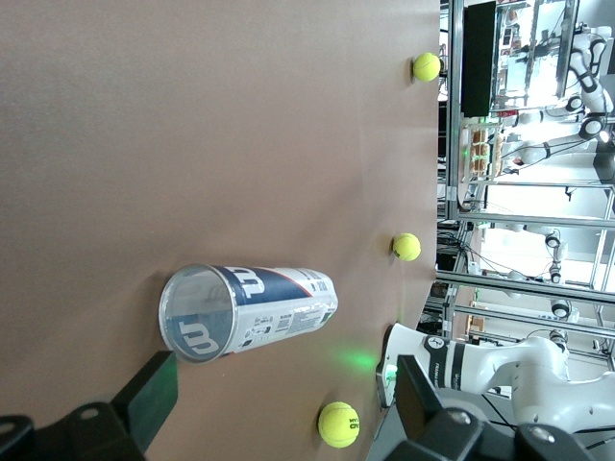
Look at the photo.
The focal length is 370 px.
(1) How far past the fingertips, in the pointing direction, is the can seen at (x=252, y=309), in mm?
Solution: 134
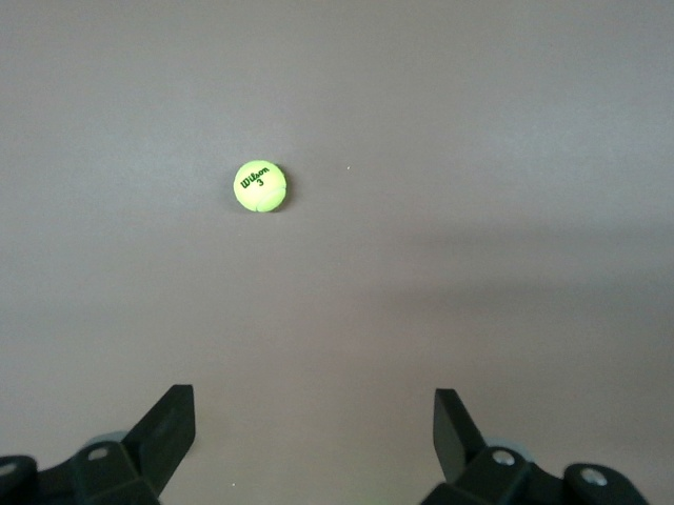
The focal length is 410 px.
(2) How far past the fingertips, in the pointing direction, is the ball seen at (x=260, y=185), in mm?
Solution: 365
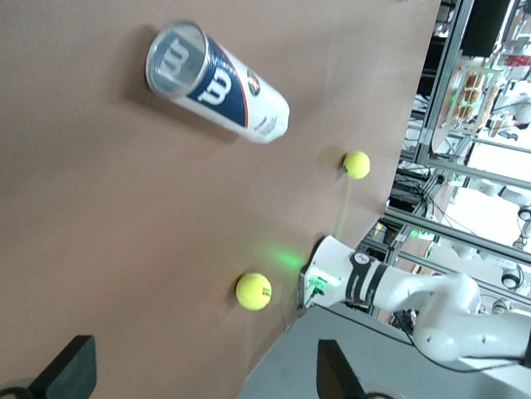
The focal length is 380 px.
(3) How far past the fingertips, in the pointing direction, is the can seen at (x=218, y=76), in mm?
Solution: 228
